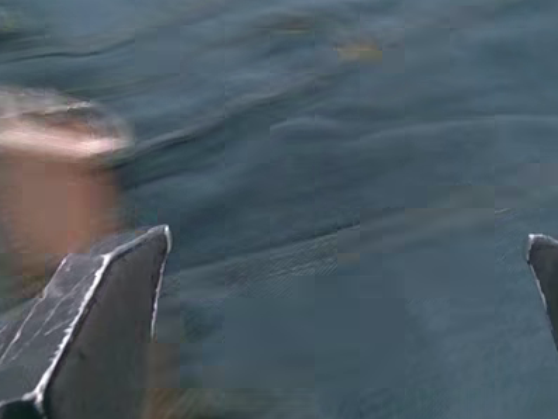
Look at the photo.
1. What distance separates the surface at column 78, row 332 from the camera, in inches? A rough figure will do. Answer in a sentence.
In camera coordinates, the surface at column 78, row 332 has a depth of 3 inches.
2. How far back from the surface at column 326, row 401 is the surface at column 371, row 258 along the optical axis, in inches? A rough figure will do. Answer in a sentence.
The surface at column 371, row 258 sits deeper in the scene than the surface at column 326, row 401, by 1 inch.
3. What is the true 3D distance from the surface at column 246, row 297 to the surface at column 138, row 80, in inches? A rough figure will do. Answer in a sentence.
The distance separating the surface at column 246, row 297 and the surface at column 138, row 80 is roughly 4 inches.
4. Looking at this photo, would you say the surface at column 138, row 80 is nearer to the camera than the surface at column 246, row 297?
no
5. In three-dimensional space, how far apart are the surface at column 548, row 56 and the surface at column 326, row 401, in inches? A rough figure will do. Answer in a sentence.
The distance from the surface at column 548, row 56 to the surface at column 326, row 401 is 7 inches.
